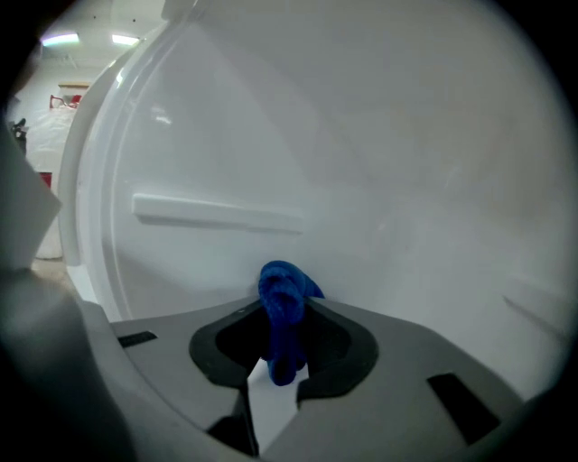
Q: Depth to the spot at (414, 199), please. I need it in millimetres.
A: 85 mm.
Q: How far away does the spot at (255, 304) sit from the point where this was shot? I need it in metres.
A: 0.086 m.
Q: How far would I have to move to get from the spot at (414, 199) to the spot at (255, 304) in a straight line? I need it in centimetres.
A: 14.5 cm.
